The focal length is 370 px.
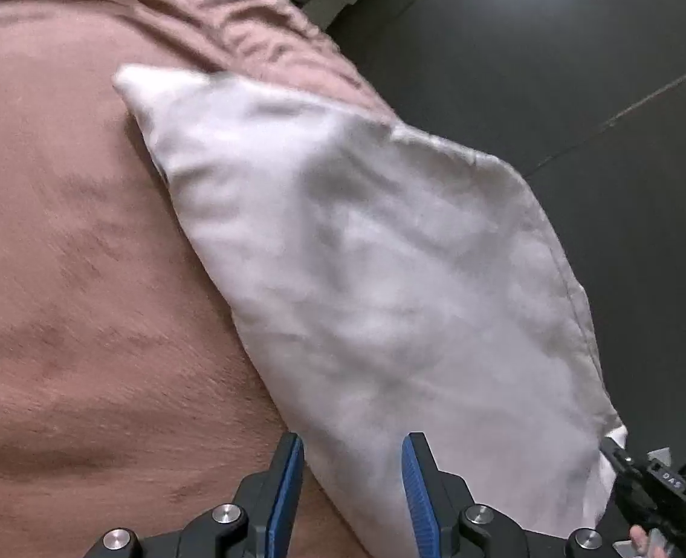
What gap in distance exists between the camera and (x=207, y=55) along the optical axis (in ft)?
0.699

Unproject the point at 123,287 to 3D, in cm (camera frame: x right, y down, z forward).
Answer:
(-8.4, 0.0, 12.5)

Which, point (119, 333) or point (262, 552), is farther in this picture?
point (119, 333)

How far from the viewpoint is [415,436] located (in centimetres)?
10.7

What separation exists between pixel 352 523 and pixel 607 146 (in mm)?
1108

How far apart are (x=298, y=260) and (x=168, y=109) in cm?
10.1

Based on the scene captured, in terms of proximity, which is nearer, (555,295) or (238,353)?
(238,353)

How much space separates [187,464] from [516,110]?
1.168 m

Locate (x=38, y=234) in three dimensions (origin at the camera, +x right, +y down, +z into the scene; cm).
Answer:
(-12.2, -2.5, 11.3)

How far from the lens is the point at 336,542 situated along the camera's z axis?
4.83 inches

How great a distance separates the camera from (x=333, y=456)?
0.124 metres

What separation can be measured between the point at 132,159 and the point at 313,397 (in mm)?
139

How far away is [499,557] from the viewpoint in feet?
0.172

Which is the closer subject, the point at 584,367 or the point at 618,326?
the point at 584,367

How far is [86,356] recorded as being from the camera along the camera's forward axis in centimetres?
10.6

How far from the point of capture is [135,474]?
0.320ft

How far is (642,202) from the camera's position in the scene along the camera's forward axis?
30.61 inches

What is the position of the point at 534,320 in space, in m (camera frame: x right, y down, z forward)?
(0.135, 0.025, 0.237)

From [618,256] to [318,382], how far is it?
110.3cm

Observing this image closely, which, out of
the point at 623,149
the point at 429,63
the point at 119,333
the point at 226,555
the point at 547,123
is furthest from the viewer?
the point at 429,63

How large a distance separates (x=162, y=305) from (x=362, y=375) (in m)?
0.083

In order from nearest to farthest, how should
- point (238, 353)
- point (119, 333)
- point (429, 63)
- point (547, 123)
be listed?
point (119, 333) → point (238, 353) → point (547, 123) → point (429, 63)

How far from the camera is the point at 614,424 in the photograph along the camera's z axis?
10.56 inches
